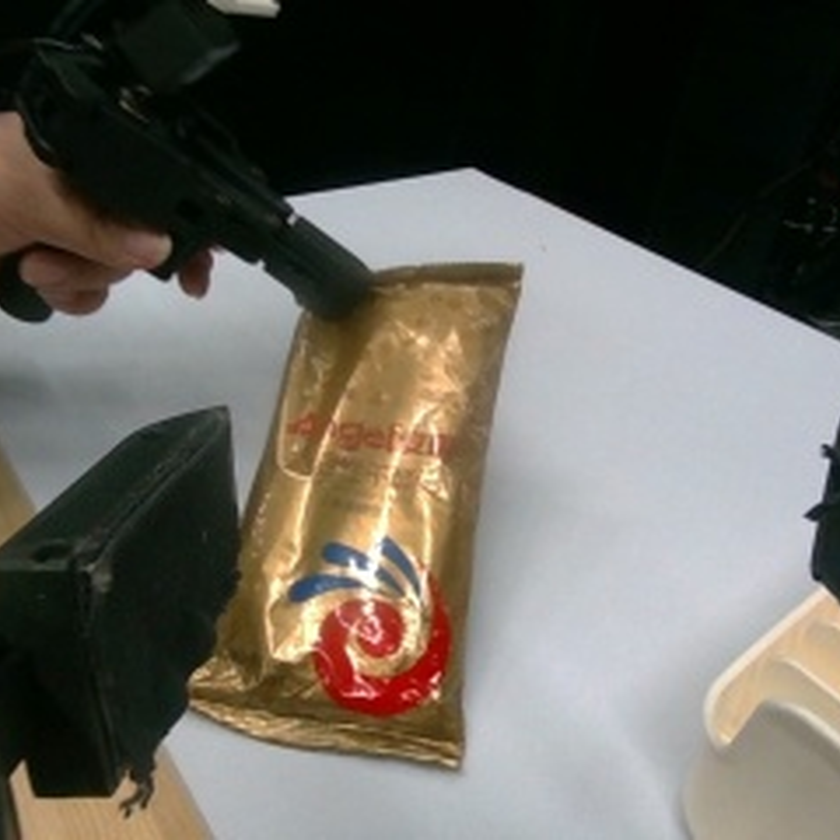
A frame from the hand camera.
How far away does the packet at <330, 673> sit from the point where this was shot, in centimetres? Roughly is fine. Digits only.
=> 25
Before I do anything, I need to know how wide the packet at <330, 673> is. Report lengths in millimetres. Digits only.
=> 87
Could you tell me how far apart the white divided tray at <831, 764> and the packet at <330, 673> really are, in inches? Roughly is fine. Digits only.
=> 6
